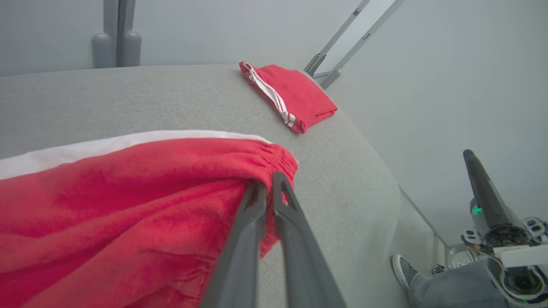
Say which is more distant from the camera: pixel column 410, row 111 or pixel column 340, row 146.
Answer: pixel column 410, row 111
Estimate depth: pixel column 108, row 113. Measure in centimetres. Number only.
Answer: 23.3
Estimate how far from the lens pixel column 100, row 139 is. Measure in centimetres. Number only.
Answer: 21.0
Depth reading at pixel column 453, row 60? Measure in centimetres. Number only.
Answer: 66.8
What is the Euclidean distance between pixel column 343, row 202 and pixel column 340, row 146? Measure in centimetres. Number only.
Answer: 15.0
